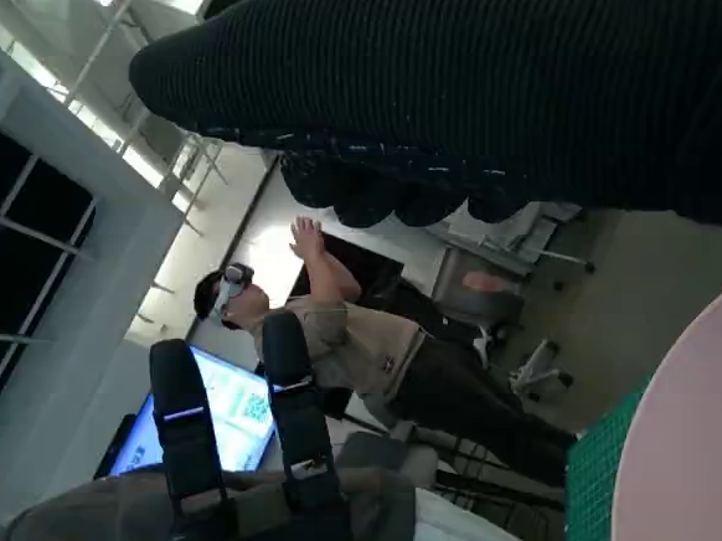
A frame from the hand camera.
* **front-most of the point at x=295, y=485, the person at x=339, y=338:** point at x=295, y=485
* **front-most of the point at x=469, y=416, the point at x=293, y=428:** point at x=293, y=428
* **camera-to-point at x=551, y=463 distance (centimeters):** 130
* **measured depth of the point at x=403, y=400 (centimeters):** 127
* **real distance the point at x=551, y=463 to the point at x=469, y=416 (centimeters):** 26
